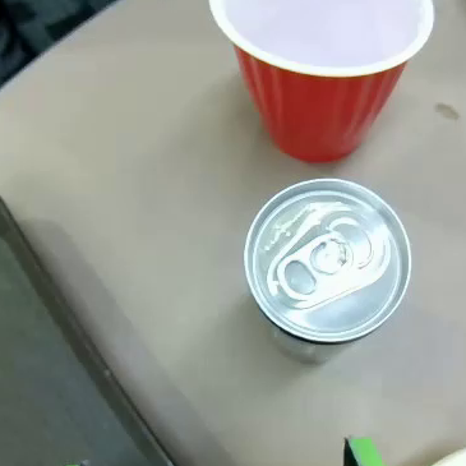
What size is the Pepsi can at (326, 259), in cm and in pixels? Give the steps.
Physical size ≈ 5.0 cm
Opposite edges: (286, 188), (368, 333)
Apparent size = √((368 - 286)² + (333 - 188)²) = 167 px
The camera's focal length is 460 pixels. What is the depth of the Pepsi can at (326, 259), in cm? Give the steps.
Depth = focal length · physical size / apparent size = 460 · 5.0 / 167 = 13.8 cm
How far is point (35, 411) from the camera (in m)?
0.250
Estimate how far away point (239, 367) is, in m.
0.239
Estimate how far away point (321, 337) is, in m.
0.126
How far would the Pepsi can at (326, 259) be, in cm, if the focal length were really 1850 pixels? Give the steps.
Depth = focal length · physical size / apparent size = 1850 · 5.0 / 167 = 55.4 cm
